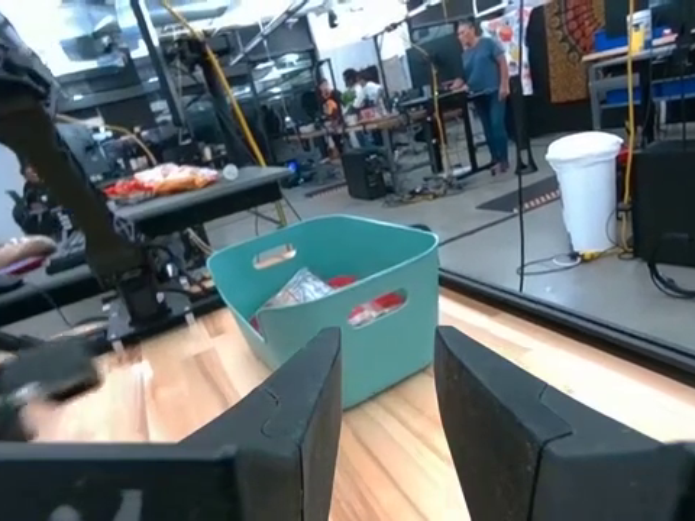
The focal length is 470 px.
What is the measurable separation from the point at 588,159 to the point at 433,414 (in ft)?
7.85

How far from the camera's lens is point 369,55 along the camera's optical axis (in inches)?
190.74

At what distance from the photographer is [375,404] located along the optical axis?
1.369ft

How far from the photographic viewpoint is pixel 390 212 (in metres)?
4.51

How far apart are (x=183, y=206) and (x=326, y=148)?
452.3 centimetres

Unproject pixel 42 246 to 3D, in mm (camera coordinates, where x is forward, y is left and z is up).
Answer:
(1150, 754, 34)

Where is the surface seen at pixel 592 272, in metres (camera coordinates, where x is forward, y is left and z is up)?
(2.385, -1.257, -0.063)

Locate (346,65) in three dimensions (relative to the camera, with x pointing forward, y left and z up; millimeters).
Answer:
(4992, 9, 2077)

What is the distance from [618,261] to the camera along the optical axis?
2.43 meters

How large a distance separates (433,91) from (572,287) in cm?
261.8

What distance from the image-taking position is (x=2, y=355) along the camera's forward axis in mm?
733

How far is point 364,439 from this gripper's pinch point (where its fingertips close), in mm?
299

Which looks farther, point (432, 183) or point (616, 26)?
point (432, 183)

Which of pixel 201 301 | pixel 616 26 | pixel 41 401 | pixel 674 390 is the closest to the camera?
pixel 41 401

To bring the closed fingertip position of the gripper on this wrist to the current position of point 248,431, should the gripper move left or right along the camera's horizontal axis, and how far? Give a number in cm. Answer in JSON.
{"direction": "left", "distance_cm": 2.3}

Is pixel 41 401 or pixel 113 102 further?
pixel 113 102

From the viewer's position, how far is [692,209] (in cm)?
202.0

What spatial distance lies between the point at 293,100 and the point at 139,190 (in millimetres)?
4175

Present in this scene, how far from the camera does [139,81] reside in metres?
4.59

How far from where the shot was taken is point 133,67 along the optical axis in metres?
4.54

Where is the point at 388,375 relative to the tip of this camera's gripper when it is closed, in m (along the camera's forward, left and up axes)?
(0.316, -0.027, -0.085)

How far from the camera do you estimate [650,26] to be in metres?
2.40

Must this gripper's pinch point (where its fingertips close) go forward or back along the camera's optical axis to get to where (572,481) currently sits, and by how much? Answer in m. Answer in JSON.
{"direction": "back", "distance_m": 0.057}

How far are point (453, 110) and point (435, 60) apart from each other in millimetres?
495

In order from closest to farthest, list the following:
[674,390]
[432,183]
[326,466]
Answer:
1. [326,466]
2. [674,390]
3. [432,183]

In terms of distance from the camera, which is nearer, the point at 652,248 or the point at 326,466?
the point at 326,466

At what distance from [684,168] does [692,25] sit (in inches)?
34.87
